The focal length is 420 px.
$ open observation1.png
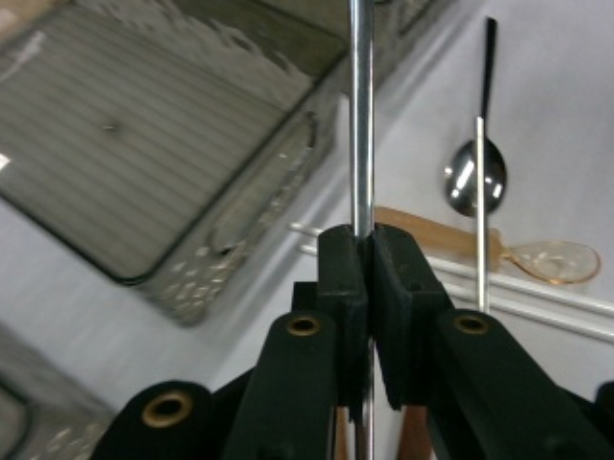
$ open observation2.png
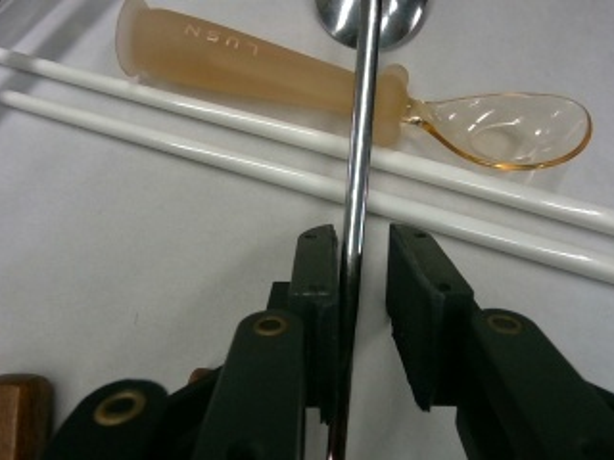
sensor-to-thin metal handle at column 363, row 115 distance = 4 inches
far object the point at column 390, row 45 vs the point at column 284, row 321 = the point at column 390, row 45
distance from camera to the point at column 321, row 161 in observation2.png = 5 inches
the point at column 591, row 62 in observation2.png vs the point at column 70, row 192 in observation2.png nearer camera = the point at column 70, row 192 in observation2.png
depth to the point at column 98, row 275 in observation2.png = 4 inches
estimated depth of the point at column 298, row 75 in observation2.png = 5 inches
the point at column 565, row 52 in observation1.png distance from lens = 12 inches
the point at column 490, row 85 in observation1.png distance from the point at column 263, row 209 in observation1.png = 7 inches
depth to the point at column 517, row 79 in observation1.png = 12 inches
